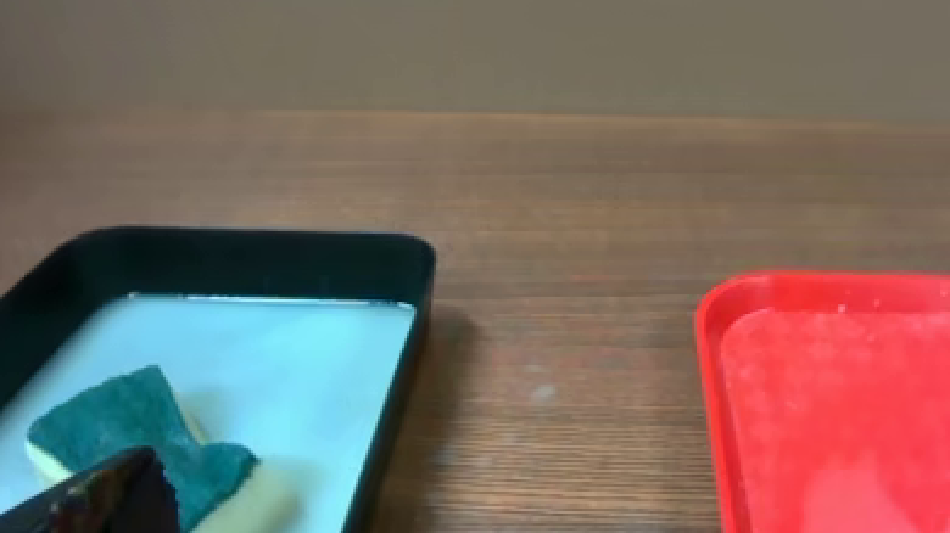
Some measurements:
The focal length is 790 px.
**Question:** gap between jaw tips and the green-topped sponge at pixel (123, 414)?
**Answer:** The fingertips are 26.4 centimetres from the green-topped sponge at pixel (123, 414).

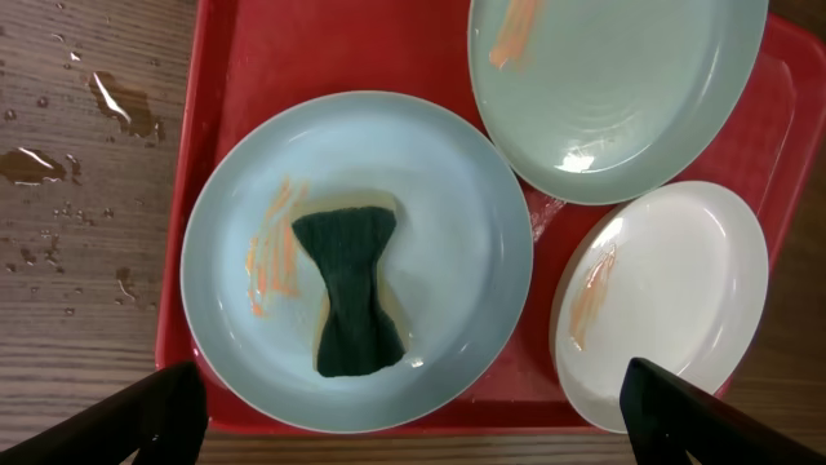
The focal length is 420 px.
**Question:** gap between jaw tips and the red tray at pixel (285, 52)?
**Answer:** The fingertips are 17.3 centimetres from the red tray at pixel (285, 52).

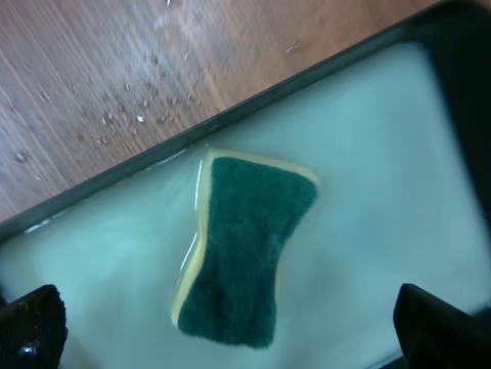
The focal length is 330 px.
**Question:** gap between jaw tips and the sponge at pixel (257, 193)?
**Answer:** The fingertips are 8.7 centimetres from the sponge at pixel (257, 193).

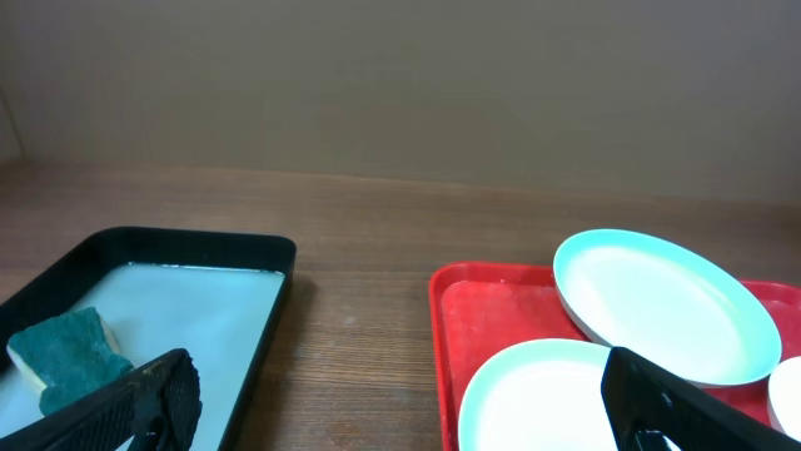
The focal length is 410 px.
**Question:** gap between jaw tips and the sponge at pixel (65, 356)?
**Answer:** The fingertips are 27.1 centimetres from the sponge at pixel (65, 356).

